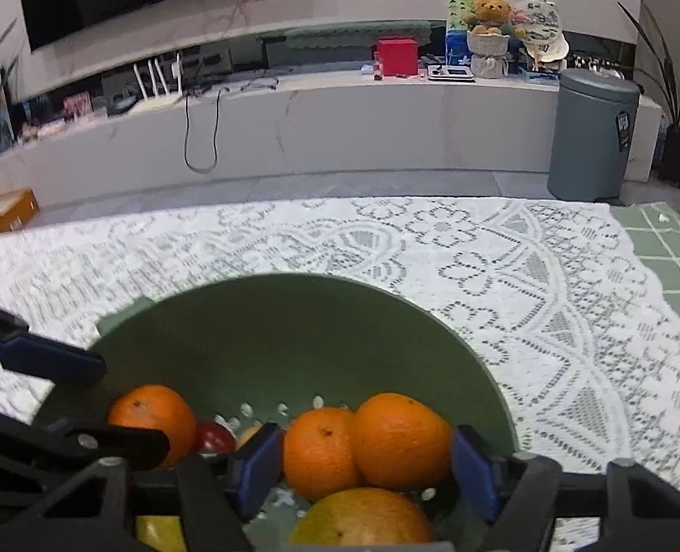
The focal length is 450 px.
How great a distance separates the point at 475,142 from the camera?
141.0 cm

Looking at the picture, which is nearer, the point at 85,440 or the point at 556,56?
the point at 85,440

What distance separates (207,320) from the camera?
0.733 feet

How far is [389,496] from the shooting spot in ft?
0.500

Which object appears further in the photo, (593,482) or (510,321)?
(510,321)

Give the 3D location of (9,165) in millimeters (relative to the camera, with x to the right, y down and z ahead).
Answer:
(-1482, -538, 1588)

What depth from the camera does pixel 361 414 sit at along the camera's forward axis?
174 millimetres

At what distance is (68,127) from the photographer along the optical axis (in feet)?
5.203

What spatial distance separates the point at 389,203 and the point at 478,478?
1.216 feet

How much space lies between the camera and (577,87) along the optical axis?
1070mm

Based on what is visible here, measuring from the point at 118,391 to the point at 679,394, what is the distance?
329 mm

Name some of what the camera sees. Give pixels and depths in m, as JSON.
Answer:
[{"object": "larger yellow-orange fruit", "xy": [364, 515], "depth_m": 0.140}]

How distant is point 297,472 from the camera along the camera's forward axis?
0.188 meters

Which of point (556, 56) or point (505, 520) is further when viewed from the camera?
point (556, 56)

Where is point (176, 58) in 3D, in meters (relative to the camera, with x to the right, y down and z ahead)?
(-0.635, -0.851, 1.524)

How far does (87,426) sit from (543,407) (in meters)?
0.229

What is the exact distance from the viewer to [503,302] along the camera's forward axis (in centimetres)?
31.1

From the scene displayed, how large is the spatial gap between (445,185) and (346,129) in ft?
1.210
